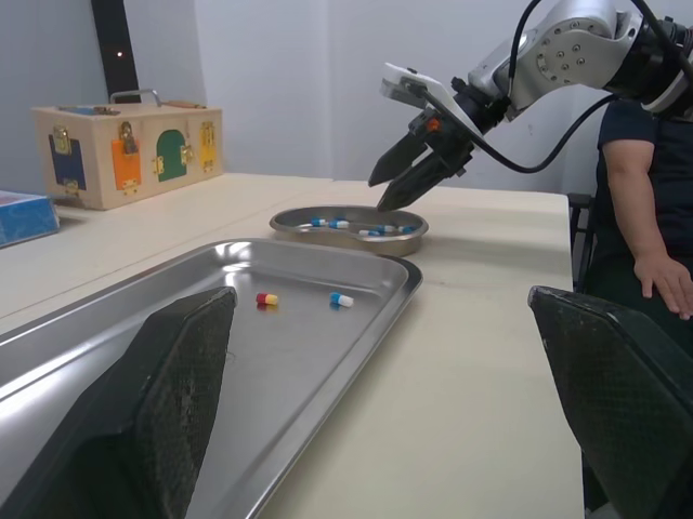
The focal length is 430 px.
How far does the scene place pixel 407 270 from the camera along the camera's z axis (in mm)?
329

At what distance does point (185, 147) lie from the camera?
0.732 metres

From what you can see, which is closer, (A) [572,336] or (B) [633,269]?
(A) [572,336]

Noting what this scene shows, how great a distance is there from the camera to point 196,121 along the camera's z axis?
0.748 metres

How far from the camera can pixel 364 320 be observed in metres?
0.308

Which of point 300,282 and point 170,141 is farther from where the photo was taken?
point 170,141

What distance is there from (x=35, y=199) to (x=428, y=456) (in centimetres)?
52.8

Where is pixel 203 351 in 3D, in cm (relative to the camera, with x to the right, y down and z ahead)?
(-2.7, 1.7, 7.9)

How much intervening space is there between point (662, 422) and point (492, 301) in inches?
10.85

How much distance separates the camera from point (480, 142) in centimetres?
36.7

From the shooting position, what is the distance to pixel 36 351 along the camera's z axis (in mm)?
260

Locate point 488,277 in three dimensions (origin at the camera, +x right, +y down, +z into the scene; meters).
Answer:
(0.121, 0.015, 0.368)

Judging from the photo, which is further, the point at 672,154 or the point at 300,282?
the point at 672,154

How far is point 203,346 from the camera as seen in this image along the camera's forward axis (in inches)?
3.12

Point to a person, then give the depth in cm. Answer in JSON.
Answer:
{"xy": [638, 205], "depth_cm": 87.3}

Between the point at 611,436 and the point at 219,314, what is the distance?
0.251 feet

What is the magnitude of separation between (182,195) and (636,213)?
2.886ft

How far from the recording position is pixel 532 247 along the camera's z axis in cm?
43.0
